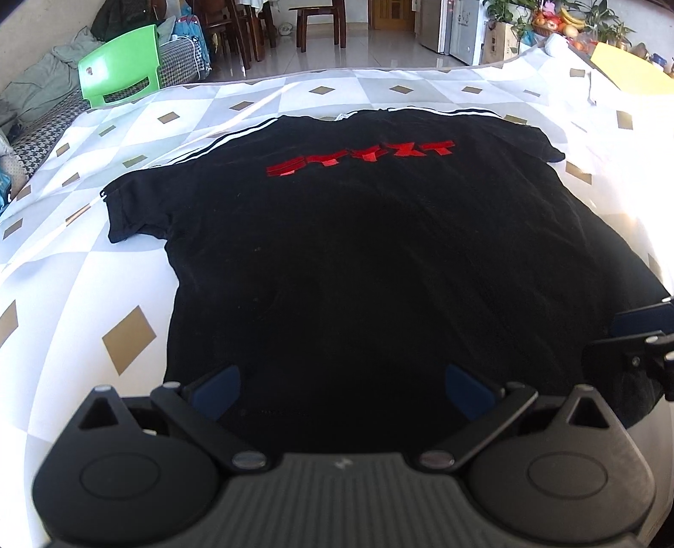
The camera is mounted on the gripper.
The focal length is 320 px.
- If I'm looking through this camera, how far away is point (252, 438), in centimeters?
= 16.0
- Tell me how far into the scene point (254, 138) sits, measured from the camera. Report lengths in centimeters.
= 38.9
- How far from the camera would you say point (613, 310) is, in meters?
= 0.197
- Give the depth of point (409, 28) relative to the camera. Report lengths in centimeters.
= 345.9
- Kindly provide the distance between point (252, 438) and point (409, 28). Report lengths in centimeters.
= 503.8
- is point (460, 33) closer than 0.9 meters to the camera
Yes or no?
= no
